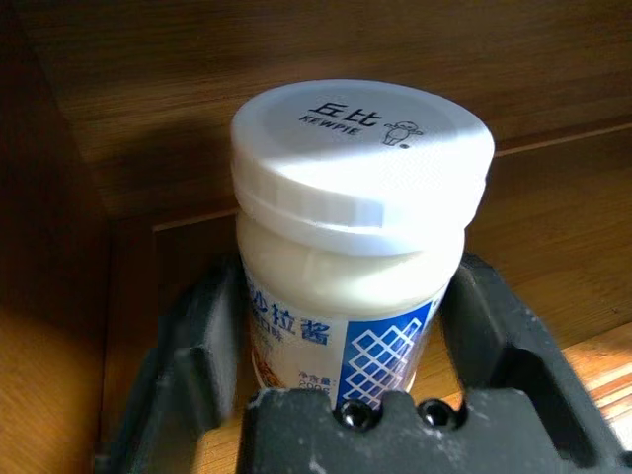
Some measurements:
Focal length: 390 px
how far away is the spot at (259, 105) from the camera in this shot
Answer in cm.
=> 8.4
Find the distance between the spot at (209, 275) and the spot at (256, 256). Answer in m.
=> 0.018
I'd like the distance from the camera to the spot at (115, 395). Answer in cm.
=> 13.1
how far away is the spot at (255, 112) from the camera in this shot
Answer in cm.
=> 8.1
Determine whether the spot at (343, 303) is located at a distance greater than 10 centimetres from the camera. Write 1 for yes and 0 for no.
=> 0
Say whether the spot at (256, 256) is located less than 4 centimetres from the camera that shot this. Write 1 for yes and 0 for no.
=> 0
